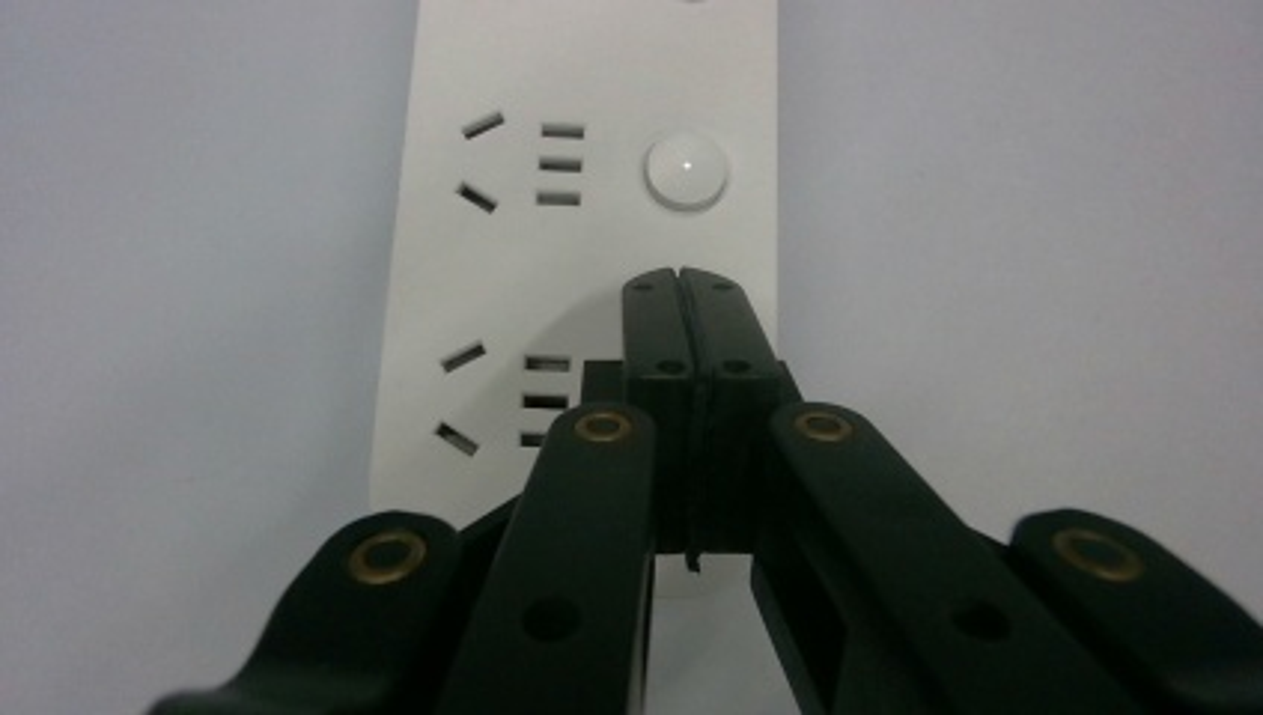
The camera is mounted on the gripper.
### Depth to the round white button, please.
11.9 centimetres

### Could you tell me the width of the round white button?
1.5 centimetres

### How far is the strip from where the picture was taken?
11.7 centimetres

